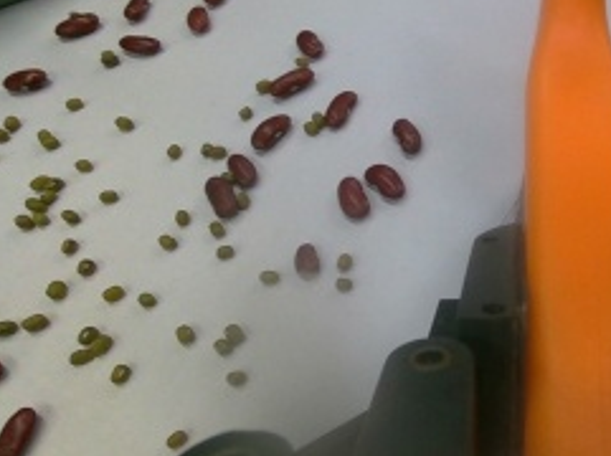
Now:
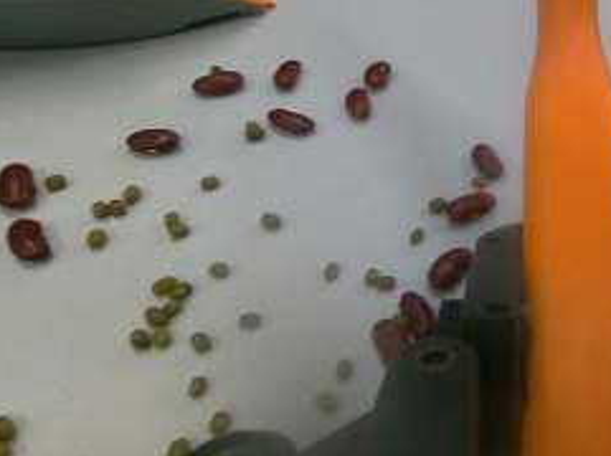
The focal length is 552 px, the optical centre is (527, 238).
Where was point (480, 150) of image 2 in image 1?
[301, 37]
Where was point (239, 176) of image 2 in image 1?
[100, 96]
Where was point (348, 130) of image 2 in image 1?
[191, 44]
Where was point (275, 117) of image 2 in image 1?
[126, 44]
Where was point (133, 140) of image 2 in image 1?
[8, 82]
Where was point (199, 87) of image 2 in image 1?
[60, 31]
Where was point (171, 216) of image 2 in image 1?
[40, 132]
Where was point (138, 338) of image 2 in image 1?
[19, 220]
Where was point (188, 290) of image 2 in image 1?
[58, 183]
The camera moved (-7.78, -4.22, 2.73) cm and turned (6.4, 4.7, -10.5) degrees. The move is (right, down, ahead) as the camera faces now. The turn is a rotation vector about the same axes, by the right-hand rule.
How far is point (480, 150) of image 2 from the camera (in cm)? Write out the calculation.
Match in image 1: (301, 37)
Lens distortion: small
Without the rotation = (301, 37) rotated by (-6.4, -4.7, 10.5) degrees = (292, 57)
Parallax in x = 292 - 480 = -188 px
Pixels from centre = 292 - 527 = -235 px
Depth = (focal length * move right - pixels from centre * move ahead) / parallax = (552 * (-7.78) - (-235) * 2.73) / (-188) = (-4294.56 - (-641.55)) / (-188) = -3653.01 / (-188) = 19.4 cm
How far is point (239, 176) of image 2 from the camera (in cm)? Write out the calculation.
Match in image 1: (100, 96)
Lens distortion: small
Without the rotation = (100, 96) rotated by (-6.4, -4.7, 10.5) degrees = (68, 71)
Parallax in x = 68 - 239 = -171 px
Pixels from centre = 68 - 527 = -459 px
Depth = (focal length * move right - pixels from centre * move ahead) / parallax = (552 * (-7.78) - (-459) * 2.73) / (-171) = (-4294.56 - (-1253.07)) / (-171) = -3041.49 / (-171) = 17.8 cm
